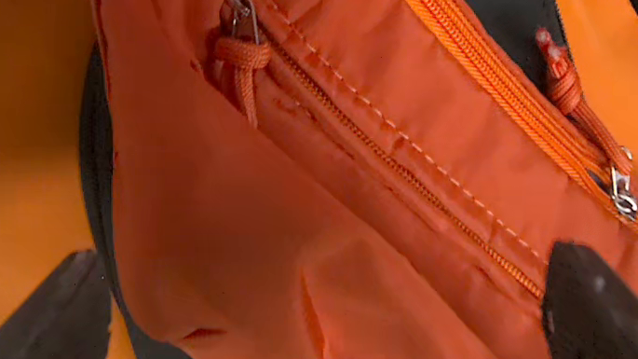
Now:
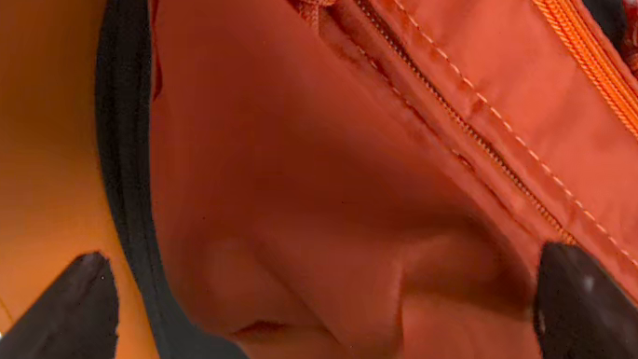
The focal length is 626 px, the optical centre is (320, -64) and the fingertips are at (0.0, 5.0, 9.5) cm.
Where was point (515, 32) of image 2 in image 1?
[431, 76]
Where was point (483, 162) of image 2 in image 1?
[408, 191]
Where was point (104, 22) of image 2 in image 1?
[85, 92]
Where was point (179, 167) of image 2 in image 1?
[133, 209]
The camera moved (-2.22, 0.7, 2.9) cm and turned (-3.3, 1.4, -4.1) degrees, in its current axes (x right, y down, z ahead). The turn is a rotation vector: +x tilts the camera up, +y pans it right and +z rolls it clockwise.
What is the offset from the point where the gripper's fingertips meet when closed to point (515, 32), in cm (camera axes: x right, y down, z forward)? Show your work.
Match in image 1: (431, 76)
Lens distortion: small
With the camera's turn undone = (431, 76) rotated by (3.3, -1.4, 4.1) degrees = (405, 45)
Disparity in x = 405 - 515 = -110 px
Pixels from centre = 405 - 320 = 85 px
Depth = (focal length * move right - pixels from centre * move ahead) / disparity = (626 * (-2.22) - 85 * 2.9) / (-110) = (-1389.72 - 246.5) / (-110) = -1636.22 / (-110) = 14.9 cm
Right of the camera: about 4.6 cm
Down from the camera: about 2.1 cm
From the fingertips = (right, down, depth) - fingertips = (4.6, 2.1, 14.9) - (0.0, 5.0, 9.5) = (4.6, -2.9, 5.4) cm
Between the fingers? no
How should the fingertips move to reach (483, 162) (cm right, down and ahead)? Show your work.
Match in image 1: (408, 191)
Lens distortion: small
With the camera's turn undone = (408, 191) rotated by (3.3, -1.4, 4.1) degrees = (374, 154)
Disparity in x = 374 - 483 = -109 px
Pixels from centre = 374 - 320 = 54 px
Depth = (focal length * move right - pixels from centre * move ahead) / disparity = (626 * (-2.22) - 54 * 2.9) / (-109) = (-1389.72 - 156.6) / (-109) = -1546.32 / (-109) = 14.2 cm
Right of the camera: about 3.7 cm
Down from the camera: about 4.8 cm
From the fingertips = (right, down, depth) - fingertips = (3.7, 4.8, 14.2) - (0.0, 5.0, 9.5) = (3.7, -0.2, 4.7) cm
Between the fingers? no
